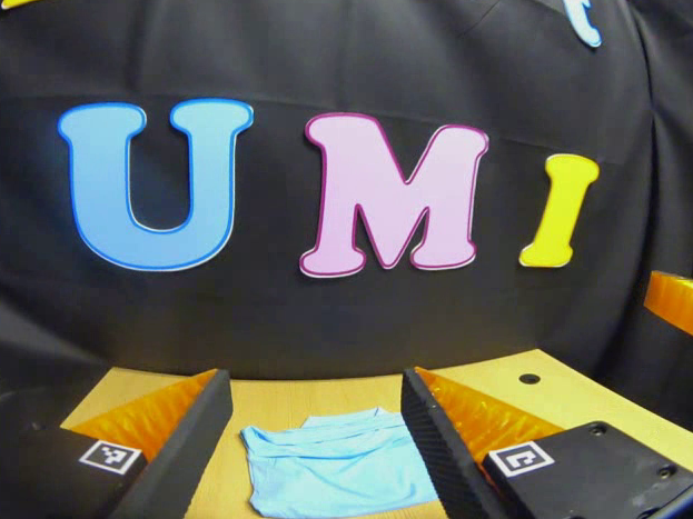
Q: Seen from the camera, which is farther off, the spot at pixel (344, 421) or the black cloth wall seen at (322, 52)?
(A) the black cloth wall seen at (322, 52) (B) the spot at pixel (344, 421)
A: (B)
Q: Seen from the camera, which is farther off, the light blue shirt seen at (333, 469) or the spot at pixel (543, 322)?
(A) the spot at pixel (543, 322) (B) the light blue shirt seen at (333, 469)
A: (A)
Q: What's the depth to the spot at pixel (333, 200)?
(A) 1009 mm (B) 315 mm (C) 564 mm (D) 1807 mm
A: (C)
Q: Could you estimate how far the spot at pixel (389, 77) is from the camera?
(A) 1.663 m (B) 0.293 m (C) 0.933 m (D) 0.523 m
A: (D)
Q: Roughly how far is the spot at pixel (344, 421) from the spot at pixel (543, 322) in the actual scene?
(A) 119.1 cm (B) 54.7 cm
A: (B)
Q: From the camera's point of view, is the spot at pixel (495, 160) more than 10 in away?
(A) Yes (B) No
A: (A)
